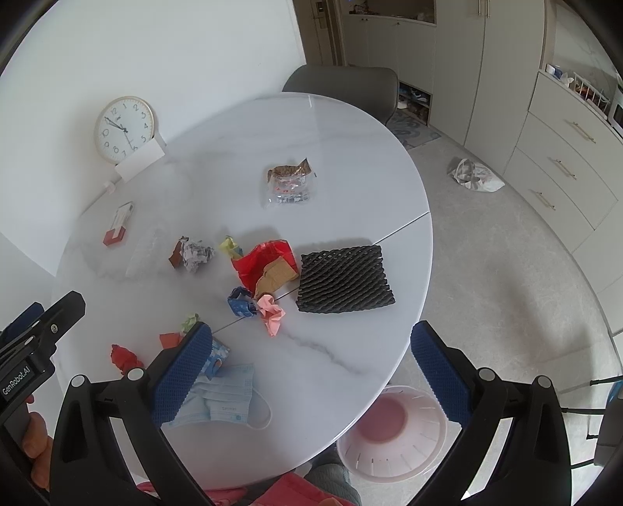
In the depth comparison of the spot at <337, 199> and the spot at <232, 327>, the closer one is the spot at <232, 327>.
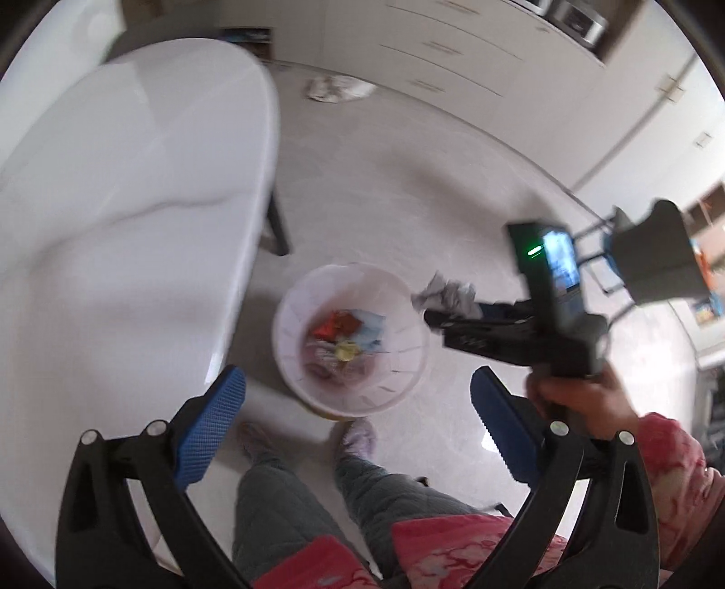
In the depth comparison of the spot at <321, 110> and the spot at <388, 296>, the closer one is the spot at <388, 296>.
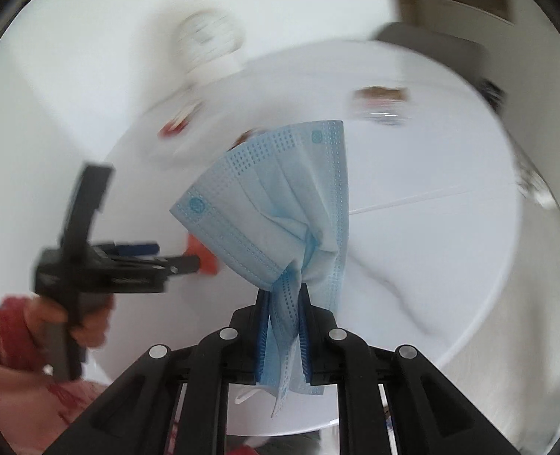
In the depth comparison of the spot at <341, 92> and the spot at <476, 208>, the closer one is the spot at <476, 208>.
